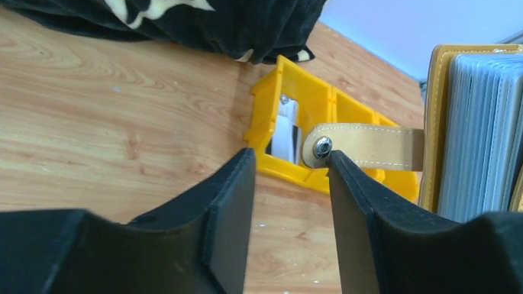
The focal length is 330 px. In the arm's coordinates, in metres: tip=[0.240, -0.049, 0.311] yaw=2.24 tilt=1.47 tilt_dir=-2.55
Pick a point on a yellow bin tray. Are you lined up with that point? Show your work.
Yellow bin tray: pixel (325, 106)
Spot straight below the gripper: (116, 247)
Error right in the picture ≈ 0.248 m
Error up in the picture ≈ 0.253 m
Picture right, in the arm's axes = (cos(yaw), sin(yaw)) = (cos(2.24), sin(2.24)) = (-0.620, 0.784)
Picture up, in the arm's axes = (-sin(yaw), cos(yaw)) = (-0.784, -0.620)
Move = error right × picture right + error up × picture up = 0.248 × (-0.620, 0.784) + 0.253 × (-0.784, -0.620) = (-0.352, 0.038) m
Target = tip + move = (0.240, -0.049) + (-0.352, 0.038) = (-0.112, -0.011) m
Distance to move = √((-0.352)² + 0.038²) = 0.354 m
Lined up (within 0.02 m)? 0.354 ≥ 0.02, so no
